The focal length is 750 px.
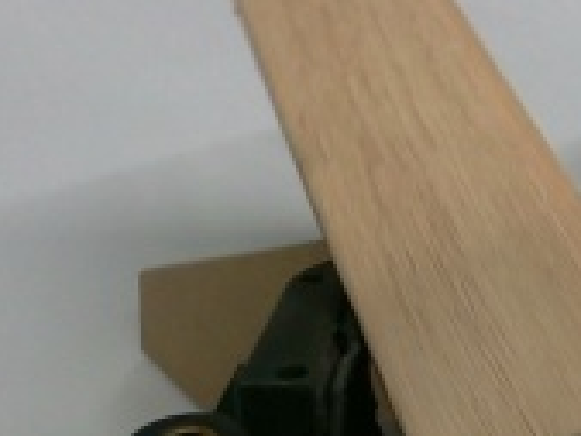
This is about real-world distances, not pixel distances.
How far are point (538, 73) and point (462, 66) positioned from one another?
0.788 ft

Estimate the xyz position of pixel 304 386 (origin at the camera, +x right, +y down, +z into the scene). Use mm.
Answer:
(1, 15, 68)

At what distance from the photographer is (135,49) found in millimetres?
289

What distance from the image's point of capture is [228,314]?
203 mm

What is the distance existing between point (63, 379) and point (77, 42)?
13.8cm

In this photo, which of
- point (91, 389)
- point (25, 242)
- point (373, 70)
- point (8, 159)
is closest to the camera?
point (373, 70)

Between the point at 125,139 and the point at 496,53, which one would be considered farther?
the point at 496,53

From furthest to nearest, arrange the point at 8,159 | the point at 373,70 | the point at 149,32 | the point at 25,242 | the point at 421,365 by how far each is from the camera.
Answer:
the point at 149,32 > the point at 8,159 > the point at 25,242 > the point at 373,70 > the point at 421,365

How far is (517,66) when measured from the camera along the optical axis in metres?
0.31

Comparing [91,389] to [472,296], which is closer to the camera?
[472,296]

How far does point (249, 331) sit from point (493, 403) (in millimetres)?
140

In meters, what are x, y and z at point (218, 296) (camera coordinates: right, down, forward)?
(-0.018, 0.022, 0.207)

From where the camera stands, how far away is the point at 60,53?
11.15 inches

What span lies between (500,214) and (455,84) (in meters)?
0.02

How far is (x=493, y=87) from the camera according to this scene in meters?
0.08

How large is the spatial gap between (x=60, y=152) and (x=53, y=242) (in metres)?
0.04

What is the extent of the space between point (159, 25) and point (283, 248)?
0.12 meters

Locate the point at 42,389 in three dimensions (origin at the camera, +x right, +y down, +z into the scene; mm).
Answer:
(-59, 43, 193)

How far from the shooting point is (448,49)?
87mm

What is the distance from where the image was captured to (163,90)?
27.5 cm

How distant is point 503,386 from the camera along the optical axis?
6.1cm

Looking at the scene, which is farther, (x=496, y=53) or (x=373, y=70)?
(x=496, y=53)

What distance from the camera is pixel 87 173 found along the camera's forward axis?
0.24 metres
